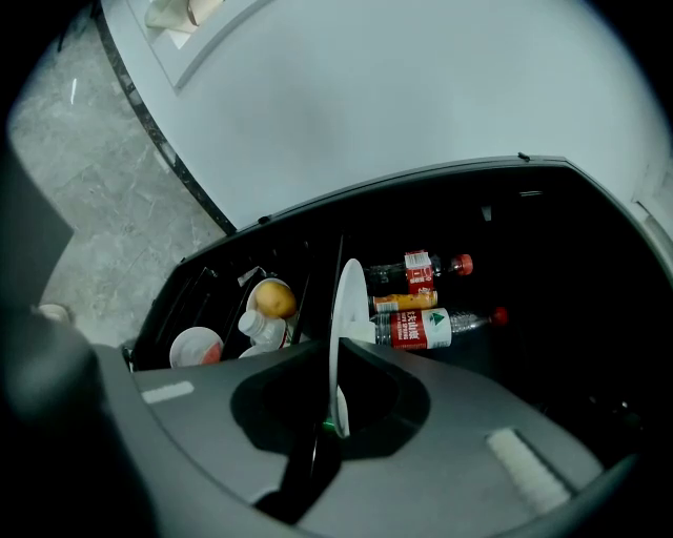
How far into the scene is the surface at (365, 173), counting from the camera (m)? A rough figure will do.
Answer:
0.42 m
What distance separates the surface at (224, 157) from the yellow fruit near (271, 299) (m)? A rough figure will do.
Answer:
0.53 m
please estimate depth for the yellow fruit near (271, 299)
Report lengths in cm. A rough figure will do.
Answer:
26 cm
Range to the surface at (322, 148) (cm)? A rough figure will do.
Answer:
38 cm
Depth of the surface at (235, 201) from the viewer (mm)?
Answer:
543 mm
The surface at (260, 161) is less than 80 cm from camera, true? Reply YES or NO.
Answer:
YES
